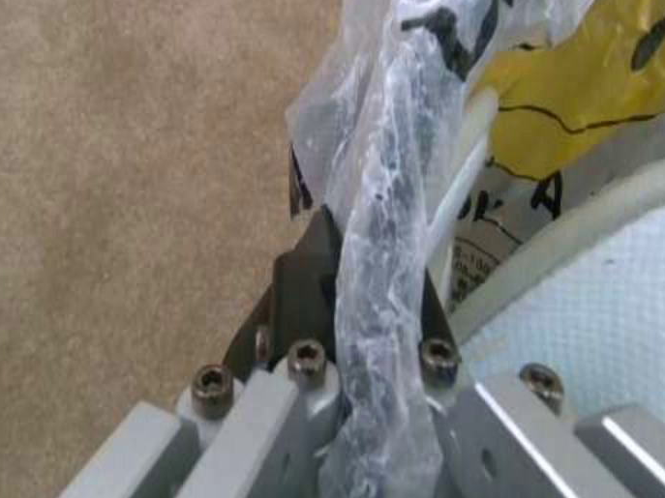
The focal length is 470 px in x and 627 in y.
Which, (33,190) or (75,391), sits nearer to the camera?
(75,391)

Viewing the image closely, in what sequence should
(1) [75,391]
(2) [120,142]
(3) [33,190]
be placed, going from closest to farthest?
(1) [75,391]
(3) [33,190]
(2) [120,142]

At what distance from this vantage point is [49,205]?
1.337 feet

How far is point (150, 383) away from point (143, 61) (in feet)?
0.94

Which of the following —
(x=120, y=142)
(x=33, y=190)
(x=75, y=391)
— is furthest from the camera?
(x=120, y=142)

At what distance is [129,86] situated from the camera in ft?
1.63

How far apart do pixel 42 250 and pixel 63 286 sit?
1.28 inches

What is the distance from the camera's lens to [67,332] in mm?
369

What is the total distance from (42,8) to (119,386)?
0.35 metres

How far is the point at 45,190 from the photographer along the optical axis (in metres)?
0.41

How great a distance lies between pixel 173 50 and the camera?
54.2 cm

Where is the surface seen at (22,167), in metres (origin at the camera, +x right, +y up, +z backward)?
(-0.284, 0.056, -0.413)

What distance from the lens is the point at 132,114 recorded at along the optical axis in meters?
0.48

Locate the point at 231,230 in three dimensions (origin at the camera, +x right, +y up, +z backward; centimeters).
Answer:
(-10.1, 1.4, -46.8)

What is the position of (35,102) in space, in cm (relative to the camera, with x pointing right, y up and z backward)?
(-29.4, 10.9, -44.7)

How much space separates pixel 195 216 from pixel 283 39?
0.837 ft

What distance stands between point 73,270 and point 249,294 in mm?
155

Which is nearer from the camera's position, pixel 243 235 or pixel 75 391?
pixel 75 391

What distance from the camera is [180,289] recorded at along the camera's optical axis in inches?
16.61

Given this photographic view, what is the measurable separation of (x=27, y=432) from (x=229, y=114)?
1.033ft

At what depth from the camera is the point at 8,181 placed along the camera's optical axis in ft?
1.32

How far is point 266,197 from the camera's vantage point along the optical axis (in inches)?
19.74

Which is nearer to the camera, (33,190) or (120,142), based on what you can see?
(33,190)
